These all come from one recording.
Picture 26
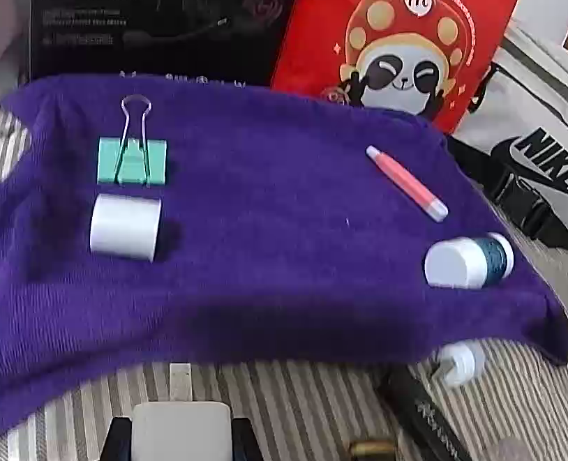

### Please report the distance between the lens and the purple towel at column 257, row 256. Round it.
23 cm

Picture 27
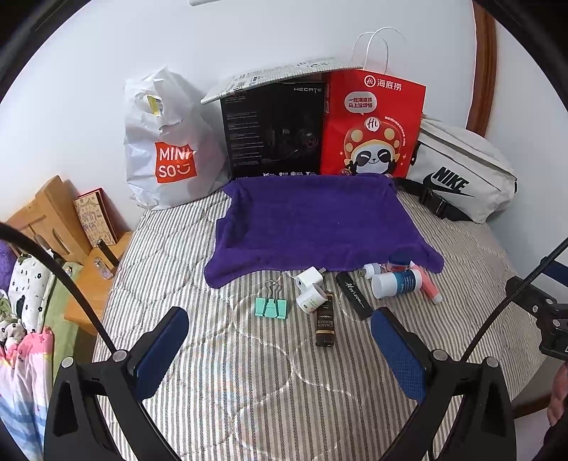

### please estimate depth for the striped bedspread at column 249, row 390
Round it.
22 cm

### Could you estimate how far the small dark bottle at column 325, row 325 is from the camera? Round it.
26 cm

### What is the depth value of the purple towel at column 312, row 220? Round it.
40 cm

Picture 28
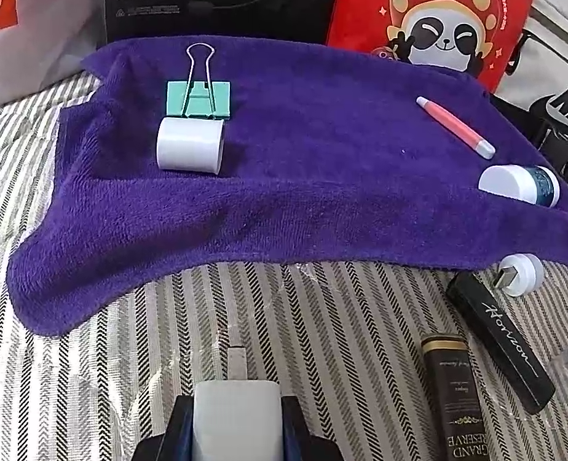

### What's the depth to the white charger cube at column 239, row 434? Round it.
9 cm

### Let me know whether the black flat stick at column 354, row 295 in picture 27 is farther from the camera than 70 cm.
No

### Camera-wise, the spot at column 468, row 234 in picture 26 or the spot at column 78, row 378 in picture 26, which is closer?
The spot at column 78, row 378 in picture 26

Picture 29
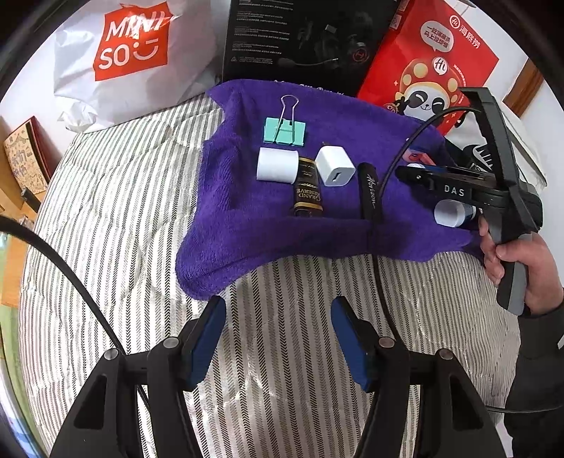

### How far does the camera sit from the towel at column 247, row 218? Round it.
13 cm

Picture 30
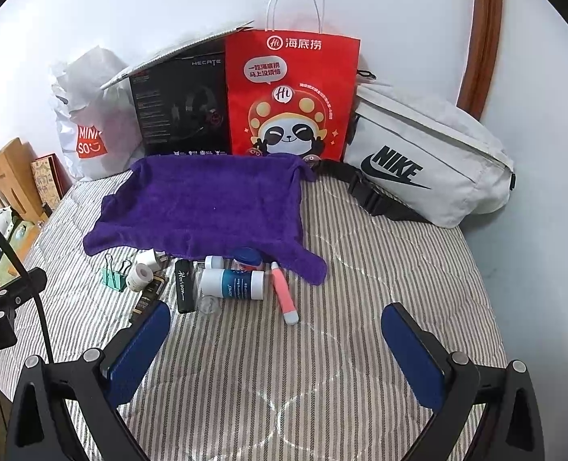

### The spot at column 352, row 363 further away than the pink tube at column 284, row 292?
No

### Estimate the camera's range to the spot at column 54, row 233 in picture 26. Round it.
17 cm

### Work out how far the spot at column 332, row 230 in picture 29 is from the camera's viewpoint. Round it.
14 cm

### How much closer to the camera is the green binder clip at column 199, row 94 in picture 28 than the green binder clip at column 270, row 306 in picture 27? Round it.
5 cm

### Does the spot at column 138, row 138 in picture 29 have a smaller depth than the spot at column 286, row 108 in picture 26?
Yes

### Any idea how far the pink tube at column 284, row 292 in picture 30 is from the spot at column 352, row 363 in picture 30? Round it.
12 cm

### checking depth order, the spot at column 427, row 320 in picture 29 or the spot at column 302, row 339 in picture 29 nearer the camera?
The spot at column 302, row 339 in picture 29

